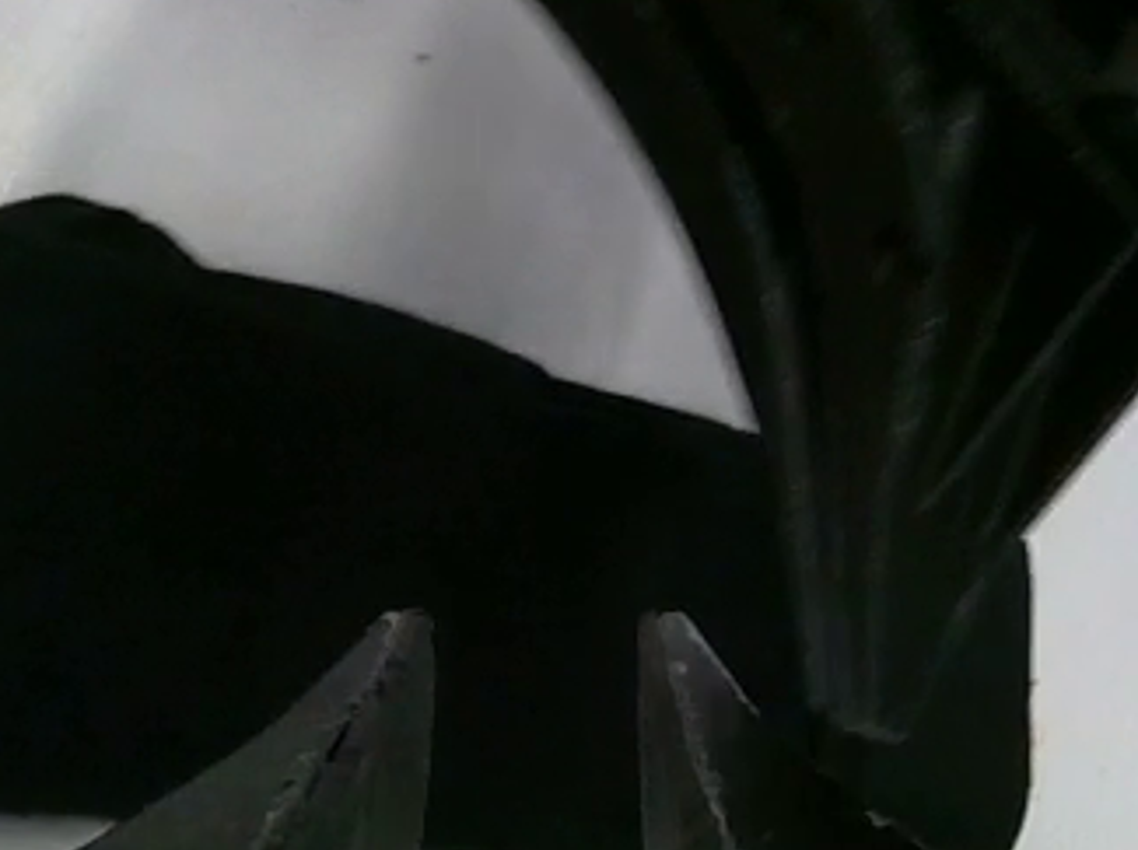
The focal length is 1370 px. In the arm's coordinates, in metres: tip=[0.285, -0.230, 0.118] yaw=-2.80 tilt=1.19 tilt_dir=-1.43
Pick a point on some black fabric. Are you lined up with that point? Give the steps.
Black fabric: pixel (89, 491)
Going straight down, the gripper lands at: (280, 707)
Offset right in the picture ≈ -0.037 m
Offset up in the picture ≈ 0.032 m
Picture right, in the arm's axes = (cos(yaw), sin(yaw)) = (cos(-2.80), sin(-2.80)) = (-0.942, -0.335)
Picture up, in the arm's axes = (-sin(yaw), cos(yaw)) = (0.335, -0.942)
Move = offset right × picture right + offset up × picture up = -0.037 × (-0.942, -0.335) + 0.032 × (0.335, -0.942) = (0.046, -0.018) m
New position = tip + move = (0.285, -0.230) + (0.046, -0.018) = (0.331, -0.248) m
Length of the move = √(0.046² + (-0.018)²) = 0.049 m
Lined up (within 0.02 m)? 0.049 ≥ 0.02, so no
